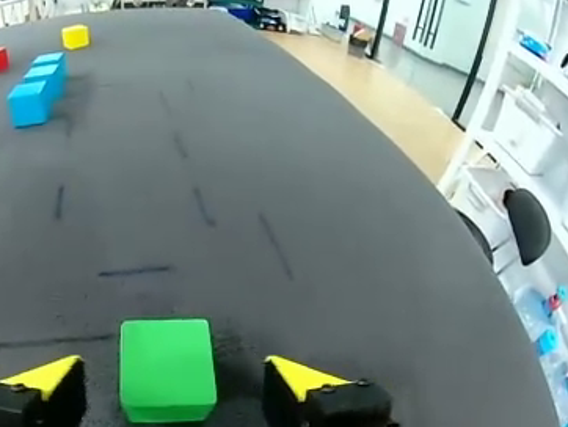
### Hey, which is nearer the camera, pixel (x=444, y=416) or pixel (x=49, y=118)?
pixel (x=444, y=416)

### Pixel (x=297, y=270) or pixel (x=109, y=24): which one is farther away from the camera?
pixel (x=109, y=24)

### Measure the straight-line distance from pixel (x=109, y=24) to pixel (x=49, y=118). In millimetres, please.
about 407 millimeters

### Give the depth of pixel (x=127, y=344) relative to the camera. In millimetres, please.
about 89 millimeters

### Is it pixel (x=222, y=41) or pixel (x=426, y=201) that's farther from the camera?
pixel (x=222, y=41)

